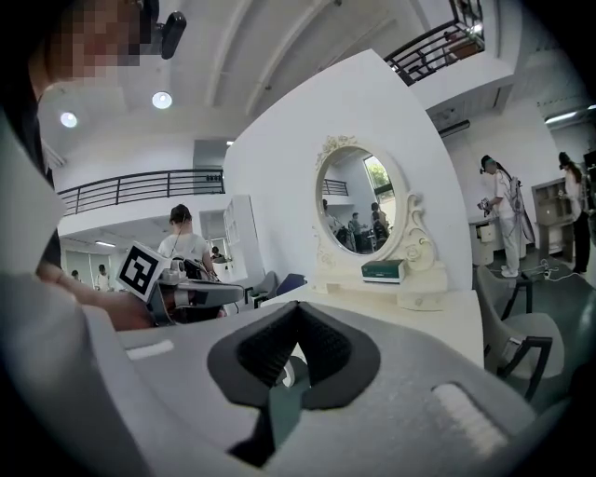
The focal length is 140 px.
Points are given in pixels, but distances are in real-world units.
Input: Measure how far pixel 341,259 and pixel 288,285 are from each other. Reply in plain English.
Output: Roughly 67.7 centimeters in a straight line.
Input: Measure how far pixel 386,249 and pixel 282,167 are from each other. Reply in plain English.
Output: Roughly 100.8 centimeters in a straight line.
Input: Measure how far pixel 187,134 and pixel 272,132 are from each other. Reply in plain English.
Output: Roughly 412.3 centimeters in a straight line.
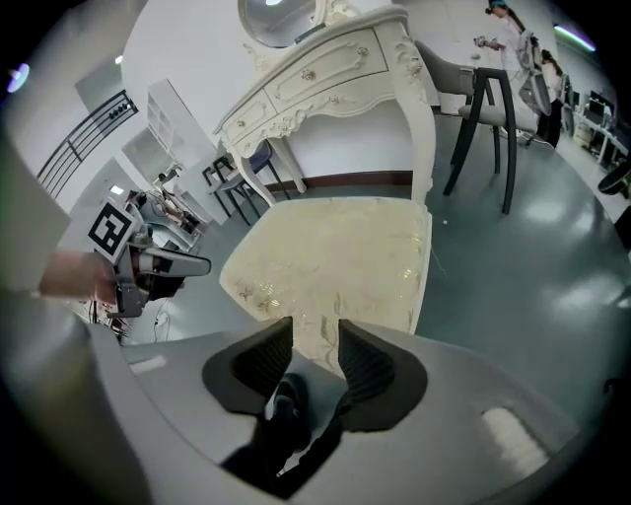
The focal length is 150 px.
Input: Measure how far pixel 223,264 and pixel 278,367 are from each other. Reply in plain English.
Output: Roughly 128.5 centimeters in a straight line.
Input: Measure how far pixel 333,173 and pixel 250,133 are from each other. Reply in plain English.
Output: Roughly 64.6 centimeters in a straight line.
Input: Measure how far pixel 376,122 and pixel 452,212 are from each other. Reply in plain English.
Output: Roughly 60.0 centimeters in a straight line.
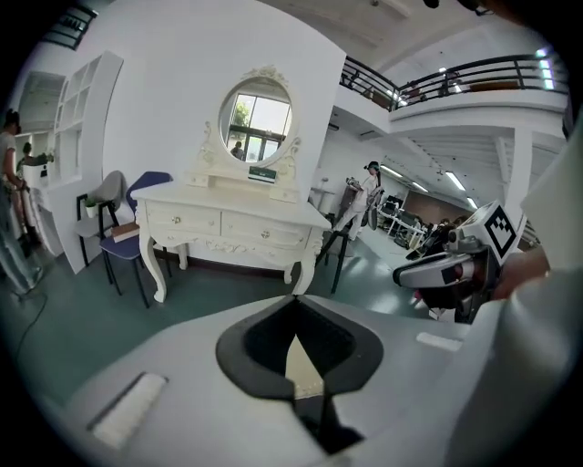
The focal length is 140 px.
Input: Measure how far pixel 291,108 and pixel 168,184 are from each other. Reply in plain English.
Output: Roughly 86.1 centimeters in a straight line.
Input: Measure how far pixel 234,117 and pixel 416,268 are from each other. Reply in plain English.
Output: Roughly 106.9 centimeters in a straight line.
Input: Measure how far pixel 321,277 and pixel 312,171 are from each other. Reply in plain English.
Output: Roughly 107.6 centimeters in a straight line.
